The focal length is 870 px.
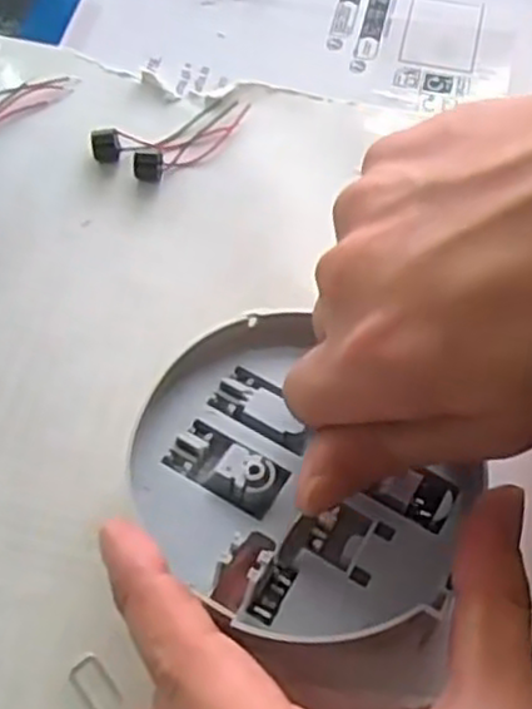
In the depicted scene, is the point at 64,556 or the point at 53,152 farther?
the point at 53,152

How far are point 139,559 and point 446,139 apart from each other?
0.14m

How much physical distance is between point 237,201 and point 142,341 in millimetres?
67

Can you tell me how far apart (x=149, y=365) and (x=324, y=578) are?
0.10 meters

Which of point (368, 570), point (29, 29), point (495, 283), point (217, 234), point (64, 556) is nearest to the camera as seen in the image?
point (495, 283)

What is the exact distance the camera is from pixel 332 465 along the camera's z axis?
233 mm

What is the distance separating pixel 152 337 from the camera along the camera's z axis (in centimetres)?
30.9

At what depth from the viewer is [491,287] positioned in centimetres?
20.4

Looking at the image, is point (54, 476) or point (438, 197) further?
point (54, 476)

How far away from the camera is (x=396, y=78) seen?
1.165ft

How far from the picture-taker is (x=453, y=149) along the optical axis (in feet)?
0.73

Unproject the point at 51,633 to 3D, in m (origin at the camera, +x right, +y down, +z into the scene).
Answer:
(-0.064, 0.083, 0.272)

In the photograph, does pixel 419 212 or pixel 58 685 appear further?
pixel 58 685

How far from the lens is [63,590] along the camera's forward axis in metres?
0.28

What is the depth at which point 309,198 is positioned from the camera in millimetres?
332

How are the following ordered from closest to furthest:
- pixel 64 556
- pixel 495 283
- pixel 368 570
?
pixel 495 283, pixel 368 570, pixel 64 556

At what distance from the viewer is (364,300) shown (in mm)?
213

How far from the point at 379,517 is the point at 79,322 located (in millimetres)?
128

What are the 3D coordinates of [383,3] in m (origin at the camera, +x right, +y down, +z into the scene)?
(0.052, -0.154, 0.372)

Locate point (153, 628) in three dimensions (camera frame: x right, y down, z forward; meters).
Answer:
(-0.027, 0.065, 0.215)

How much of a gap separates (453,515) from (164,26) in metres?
0.24

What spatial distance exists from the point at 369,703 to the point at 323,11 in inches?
10.85

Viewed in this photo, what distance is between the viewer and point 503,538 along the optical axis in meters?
0.24
